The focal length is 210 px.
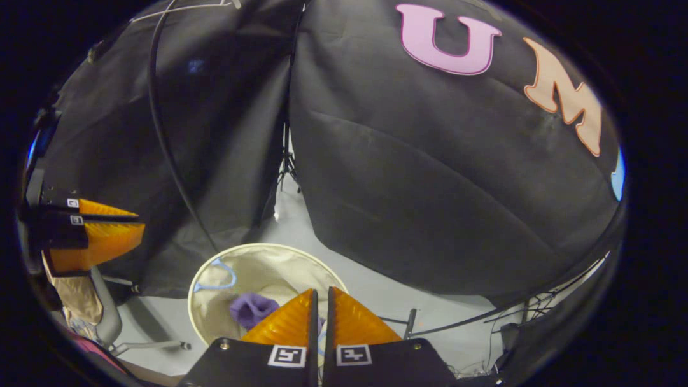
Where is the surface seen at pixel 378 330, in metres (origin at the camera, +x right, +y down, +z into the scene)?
(0.020, 0.079, 0.083)

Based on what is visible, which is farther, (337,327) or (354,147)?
(354,147)

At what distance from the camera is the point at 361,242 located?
783mm

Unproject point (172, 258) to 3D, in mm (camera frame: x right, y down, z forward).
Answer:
(-752, 310, 616)

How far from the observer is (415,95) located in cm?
46.6

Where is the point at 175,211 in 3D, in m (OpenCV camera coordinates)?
(-0.679, 0.069, 0.616)

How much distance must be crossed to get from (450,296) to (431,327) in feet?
0.682

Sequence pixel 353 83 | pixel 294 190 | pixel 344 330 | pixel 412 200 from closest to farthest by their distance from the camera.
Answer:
pixel 344 330
pixel 353 83
pixel 412 200
pixel 294 190

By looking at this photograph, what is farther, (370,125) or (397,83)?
(370,125)

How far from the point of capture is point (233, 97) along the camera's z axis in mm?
517

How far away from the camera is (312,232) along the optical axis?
899mm

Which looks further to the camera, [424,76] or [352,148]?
[352,148]

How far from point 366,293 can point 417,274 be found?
23.5cm

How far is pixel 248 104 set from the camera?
549mm

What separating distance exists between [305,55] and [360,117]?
32.3cm

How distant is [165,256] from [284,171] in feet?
2.301

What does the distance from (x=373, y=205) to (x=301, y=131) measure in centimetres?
37.7

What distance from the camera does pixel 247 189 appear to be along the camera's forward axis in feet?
2.255

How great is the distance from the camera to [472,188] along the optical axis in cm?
49.3

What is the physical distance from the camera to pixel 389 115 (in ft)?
1.723

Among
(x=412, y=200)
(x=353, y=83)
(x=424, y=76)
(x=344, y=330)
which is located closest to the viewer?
(x=344, y=330)

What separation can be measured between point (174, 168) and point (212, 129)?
0.327 m

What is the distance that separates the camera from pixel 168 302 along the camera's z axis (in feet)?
1.669
